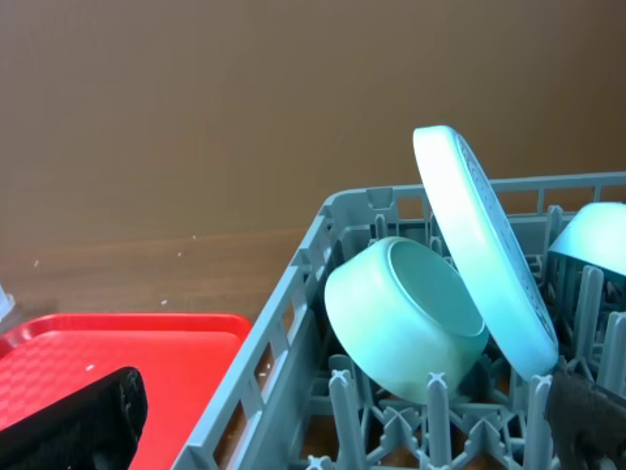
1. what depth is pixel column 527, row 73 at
50.6 cm.
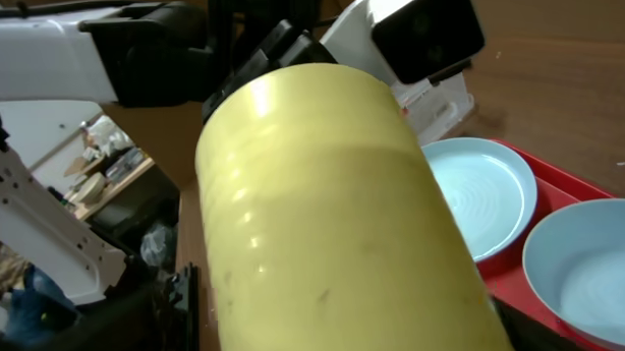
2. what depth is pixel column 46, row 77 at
23.3 cm.
